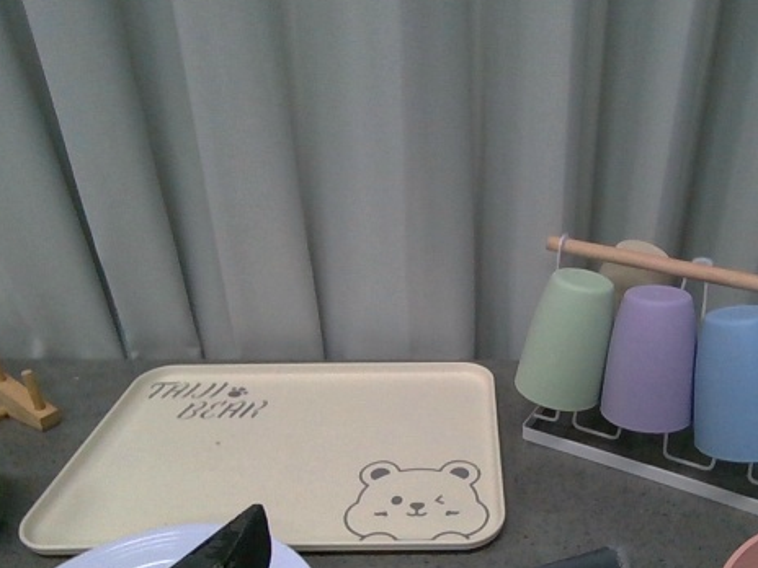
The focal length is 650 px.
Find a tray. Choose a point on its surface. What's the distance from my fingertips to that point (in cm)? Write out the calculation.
Where the fingertips would meet: at (522, 521), depth: about 10.0 cm
Tray: at (374, 456), depth: about 60.4 cm
Forward = object depth - fingertip depth = 60.4 - 10.0 = 50.4 cm
Right of the fingertips: about -9.7 cm
Down from the fingertips: about 5.3 cm
Total distance = sqrt(forward^2 + right^2 + down^2) = sqrt(50.4^2 + (-9.7)^2 + 5.3^2) = 51.6 cm
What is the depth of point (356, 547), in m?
0.495
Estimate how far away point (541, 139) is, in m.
0.645
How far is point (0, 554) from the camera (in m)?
0.497
